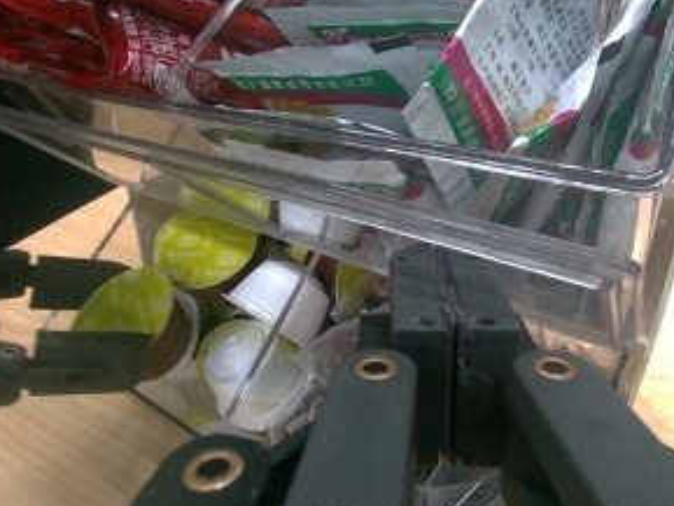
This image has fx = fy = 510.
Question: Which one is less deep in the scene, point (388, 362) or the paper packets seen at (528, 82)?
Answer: Point (388, 362)

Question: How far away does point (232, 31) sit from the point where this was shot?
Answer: Roughly 16.2 centimeters

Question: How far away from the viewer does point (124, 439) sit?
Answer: Roughly 30.5 centimeters

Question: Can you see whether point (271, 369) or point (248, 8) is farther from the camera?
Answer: Point (271, 369)

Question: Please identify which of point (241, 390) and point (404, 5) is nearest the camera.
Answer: Point (404, 5)

